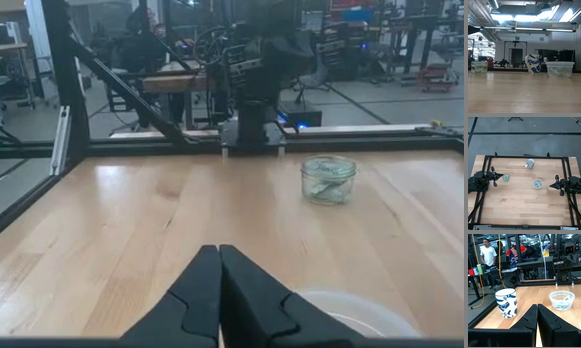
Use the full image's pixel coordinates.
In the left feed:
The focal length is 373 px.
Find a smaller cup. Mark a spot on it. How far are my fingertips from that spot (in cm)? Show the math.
Where the fingertips would meet: at (216, 269), depth ≈ 10.9 cm
Smaller cup: at (327, 181), depth ≈ 50.2 cm
Ahead = object depth − fingertip depth = 50.2 − 10.9 = 39.3 cm
Right of the fingertips ≈ 18.8 cm
Down from the fingertips ≈ -5.2 cm
Straight-line distance = √(ahead² + right² + down²) = √(39.3² + 18.8² + (-5.2)²) = 43.9 cm
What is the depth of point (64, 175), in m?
0.699
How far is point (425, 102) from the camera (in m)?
4.155
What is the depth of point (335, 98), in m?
4.418
